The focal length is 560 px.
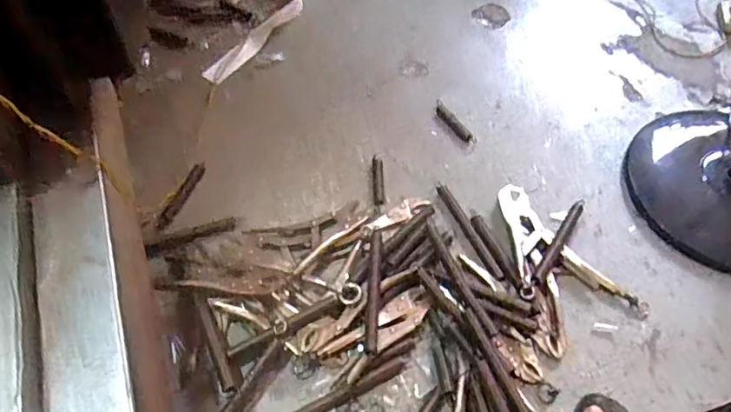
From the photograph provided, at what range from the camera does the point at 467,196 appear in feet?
3.283

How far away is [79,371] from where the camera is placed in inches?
21.54

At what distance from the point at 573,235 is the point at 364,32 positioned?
0.659 meters

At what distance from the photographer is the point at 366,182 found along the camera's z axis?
3.318ft

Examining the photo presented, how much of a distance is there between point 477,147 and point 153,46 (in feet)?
2.327

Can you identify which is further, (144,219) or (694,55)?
(694,55)

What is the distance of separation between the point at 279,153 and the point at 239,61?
258mm

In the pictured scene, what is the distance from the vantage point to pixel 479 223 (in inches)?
37.79

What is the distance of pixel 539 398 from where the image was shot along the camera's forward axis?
2.624ft

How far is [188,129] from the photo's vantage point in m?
1.065

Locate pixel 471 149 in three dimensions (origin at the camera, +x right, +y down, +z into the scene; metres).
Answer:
(0.204, -0.109, 1.072)

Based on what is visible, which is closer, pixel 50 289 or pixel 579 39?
pixel 50 289

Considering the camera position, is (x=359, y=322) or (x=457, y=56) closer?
(x=359, y=322)

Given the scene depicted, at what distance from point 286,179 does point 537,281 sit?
47.3 cm

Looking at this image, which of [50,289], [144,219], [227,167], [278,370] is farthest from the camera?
[227,167]

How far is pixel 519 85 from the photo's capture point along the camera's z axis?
1.156 meters

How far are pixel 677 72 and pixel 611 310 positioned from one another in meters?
0.606

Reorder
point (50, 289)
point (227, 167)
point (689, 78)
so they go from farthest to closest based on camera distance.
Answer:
point (689, 78) → point (227, 167) → point (50, 289)

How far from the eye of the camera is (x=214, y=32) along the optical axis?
1.233m

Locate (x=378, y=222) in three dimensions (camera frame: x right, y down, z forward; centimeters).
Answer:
(2.3, 2.7, 94.9)

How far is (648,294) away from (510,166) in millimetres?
322

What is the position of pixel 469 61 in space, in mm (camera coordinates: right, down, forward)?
(224, -312, 1206)

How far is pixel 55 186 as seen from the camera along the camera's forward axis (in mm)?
673
